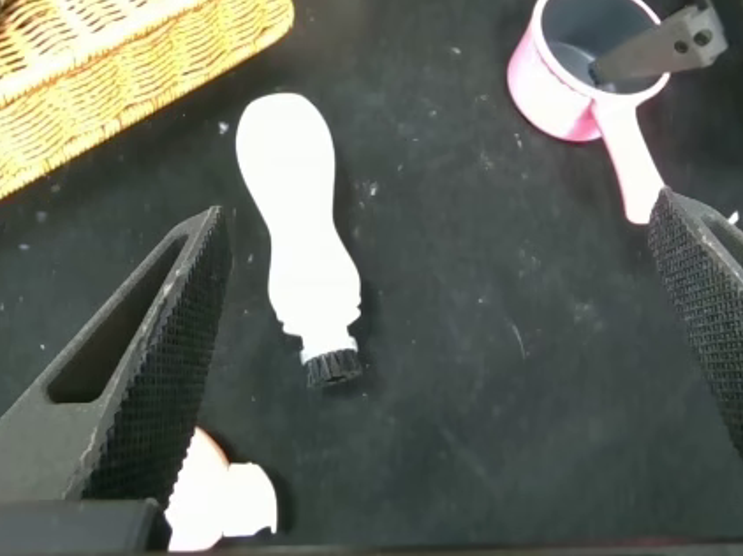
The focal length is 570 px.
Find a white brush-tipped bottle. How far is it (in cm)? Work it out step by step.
Position in the image: (286, 148)
Endpoints: (272, 95), (336, 380)
Apparent span = √((336 − 272)² + (380 − 95)²) = 292 px
True span ≈ 14.7 cm
Depth = focal length × true span ÷ apparent span = 570 × 14.7 ÷ 292 = 28.7 cm
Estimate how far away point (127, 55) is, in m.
0.270
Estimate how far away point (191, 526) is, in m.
0.224
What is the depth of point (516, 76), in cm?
35.3
